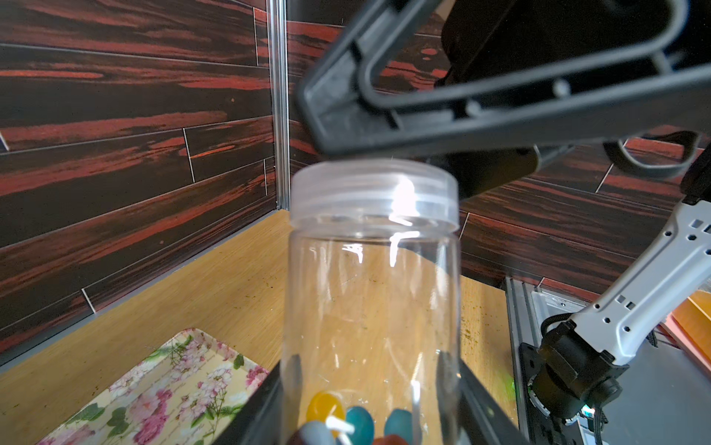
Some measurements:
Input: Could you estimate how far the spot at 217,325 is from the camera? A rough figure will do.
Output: roughly 17 inches
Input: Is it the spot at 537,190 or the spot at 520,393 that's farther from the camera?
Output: the spot at 537,190
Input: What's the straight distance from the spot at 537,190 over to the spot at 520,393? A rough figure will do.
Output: roughly 16 inches
